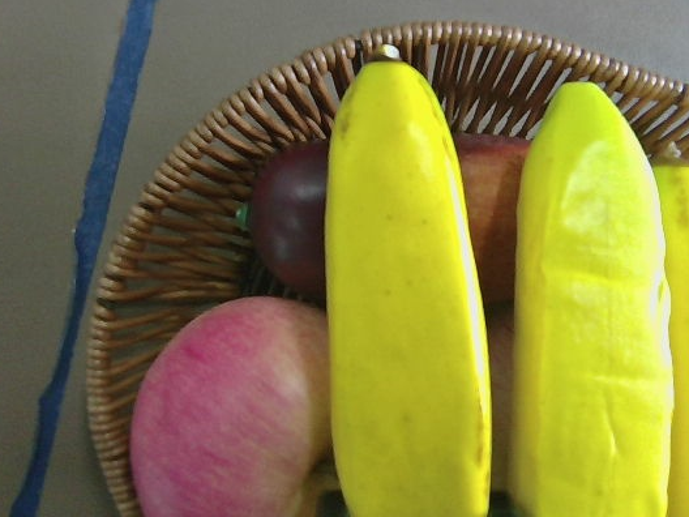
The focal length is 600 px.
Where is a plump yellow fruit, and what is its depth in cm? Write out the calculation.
Position in the image: (594, 389)
Opposite edges: (515, 298), (668, 303)
Size in the image = sqrt((668 - 515)^2 + (303 - 298)^2) = 153 px
Real size ≈ 3.4 cm
Depth = focal length * real size / size in the image = 600 * 3.4 / 153 = 13.3 cm
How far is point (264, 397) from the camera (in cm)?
15.5
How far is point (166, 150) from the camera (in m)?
0.224
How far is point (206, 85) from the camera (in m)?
0.223
